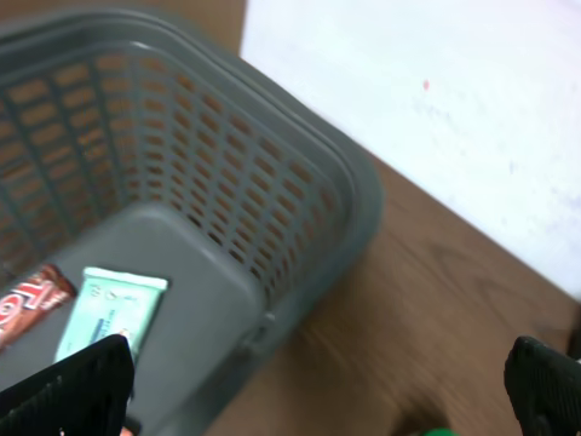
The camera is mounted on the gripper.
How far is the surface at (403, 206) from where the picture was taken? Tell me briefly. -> About 0.661 meters.
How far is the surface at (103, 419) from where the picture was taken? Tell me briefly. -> About 0.090 meters.
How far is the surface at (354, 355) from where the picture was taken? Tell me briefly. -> About 0.502 meters.
